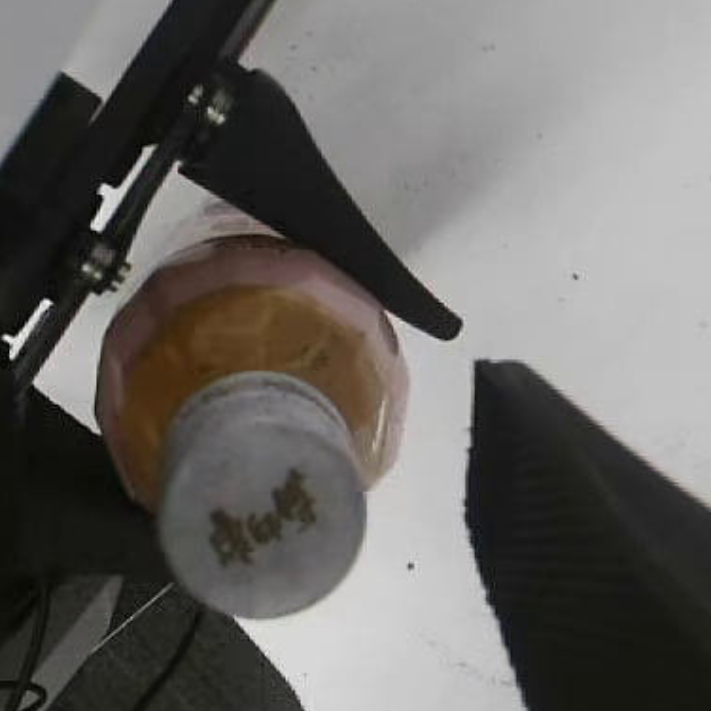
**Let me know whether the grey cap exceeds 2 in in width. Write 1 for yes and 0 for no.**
0

